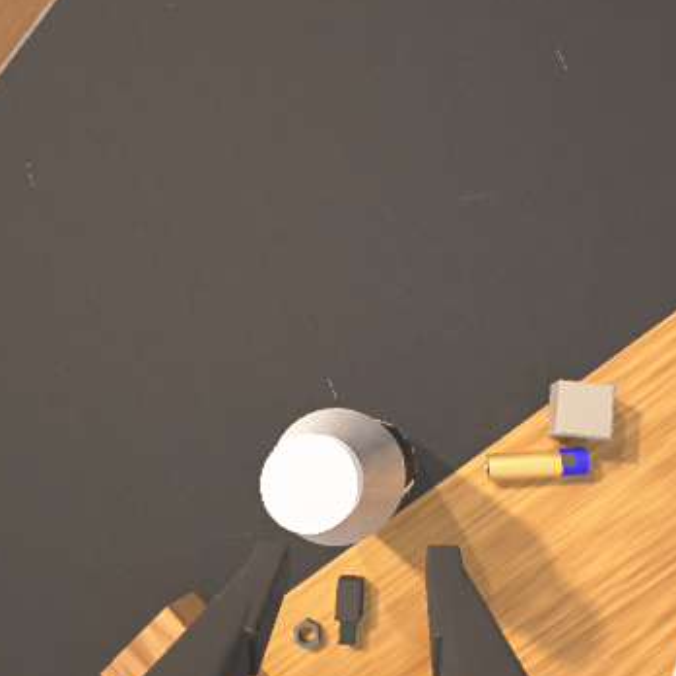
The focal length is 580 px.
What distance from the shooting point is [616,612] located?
272 mm

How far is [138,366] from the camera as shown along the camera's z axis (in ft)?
1.13

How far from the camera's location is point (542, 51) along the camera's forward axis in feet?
1.10

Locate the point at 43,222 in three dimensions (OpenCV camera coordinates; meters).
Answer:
(-0.175, -0.068, 0.374)

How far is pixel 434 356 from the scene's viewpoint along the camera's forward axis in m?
0.31

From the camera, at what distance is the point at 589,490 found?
0.28 metres

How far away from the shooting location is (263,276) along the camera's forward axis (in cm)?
34.1

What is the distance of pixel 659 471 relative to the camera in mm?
280

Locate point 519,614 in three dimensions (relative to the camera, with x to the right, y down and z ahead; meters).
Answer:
(0.094, 0.143, 0.281)

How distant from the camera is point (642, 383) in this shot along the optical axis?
29.0 centimetres
